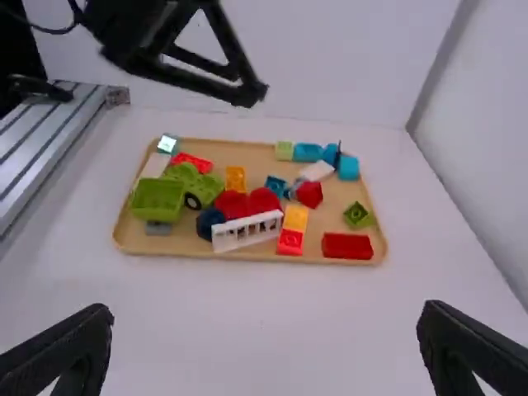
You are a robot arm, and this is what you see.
Is the yellow block located at 295,216 to the left or right of the gripper in the image?
Answer: right
After the gripper moves 60 centimeters in its pointing direction, are the fingertips beyond the point level with the green box located at 157,201?
Answer: yes
Versus the green box located at 157,201, is the yellow block located at 295,216 further right or further left in the image?
Answer: right
